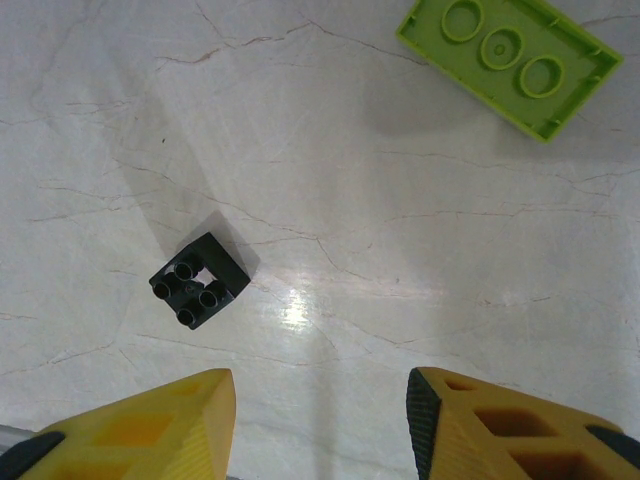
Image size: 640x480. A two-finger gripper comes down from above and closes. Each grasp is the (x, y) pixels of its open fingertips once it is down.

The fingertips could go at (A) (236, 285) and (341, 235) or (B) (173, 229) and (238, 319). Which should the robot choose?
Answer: B

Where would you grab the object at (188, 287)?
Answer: [[159, 227], [246, 326]]

